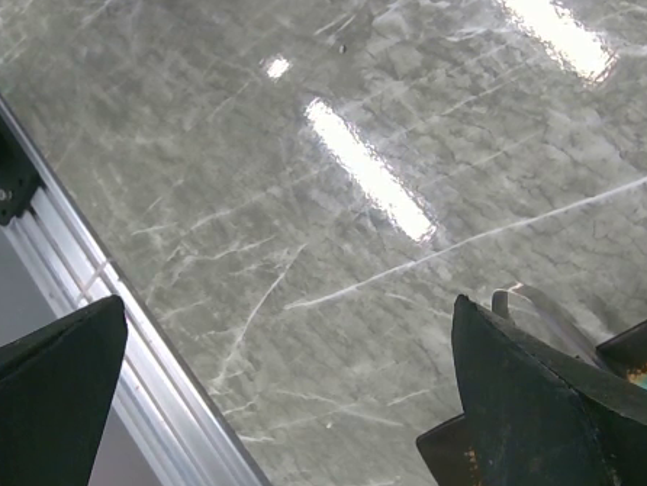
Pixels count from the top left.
Tell me the distance from the viewpoint to pixel (51, 337). Approx. 110 mm.
Depth-wise, pixel (406, 103) or pixel (200, 150): which comes first? Pixel (406, 103).
How far do you reckon pixel (406, 103) is from pixel (366, 444)? Approx. 218 mm.
What is the depth value of pixel (131, 283)? Approx. 466 mm.
What's the depth of pixel (292, 87) in this frame? Approx. 375 mm.
